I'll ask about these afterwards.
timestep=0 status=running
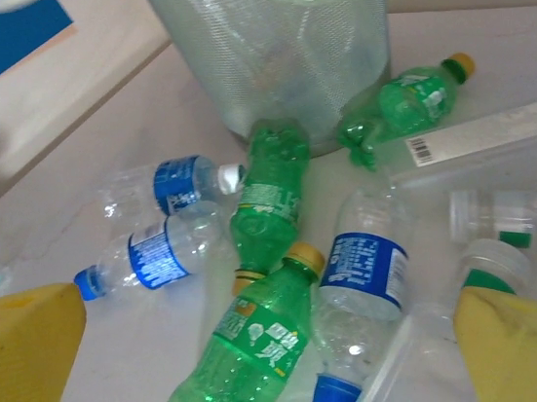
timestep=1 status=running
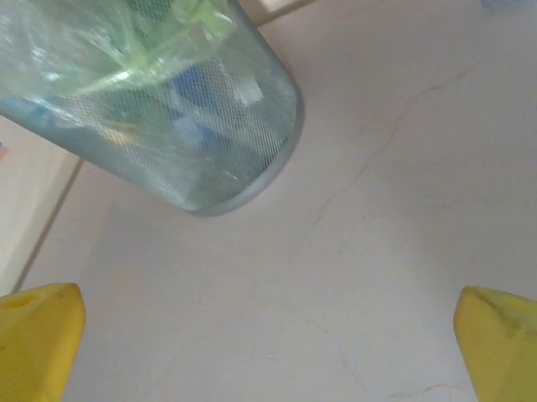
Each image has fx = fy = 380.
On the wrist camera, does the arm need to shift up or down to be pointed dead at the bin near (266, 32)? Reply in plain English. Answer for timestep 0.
For pointing at the bin near (266, 32), the required shift in the wrist image is up.
